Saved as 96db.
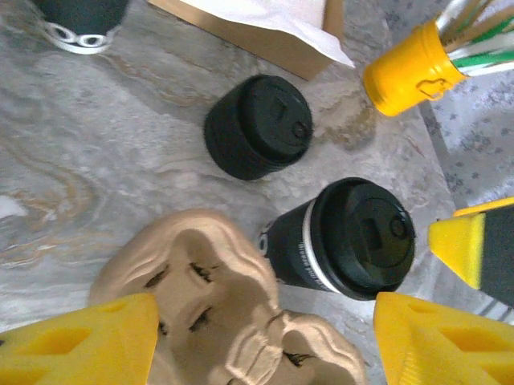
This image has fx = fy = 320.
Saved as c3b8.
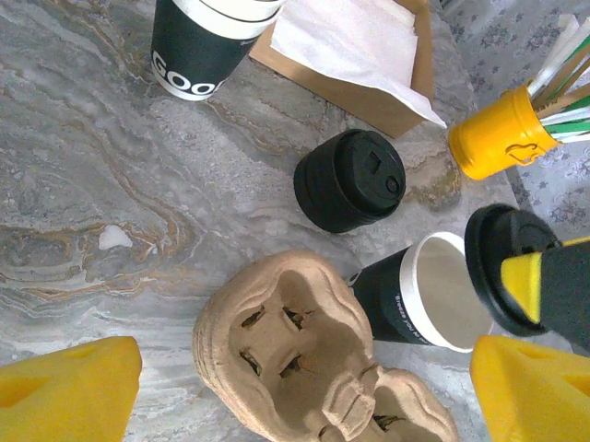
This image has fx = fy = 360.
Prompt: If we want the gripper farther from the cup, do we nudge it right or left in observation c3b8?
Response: Left

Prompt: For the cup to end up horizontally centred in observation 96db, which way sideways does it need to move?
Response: Right

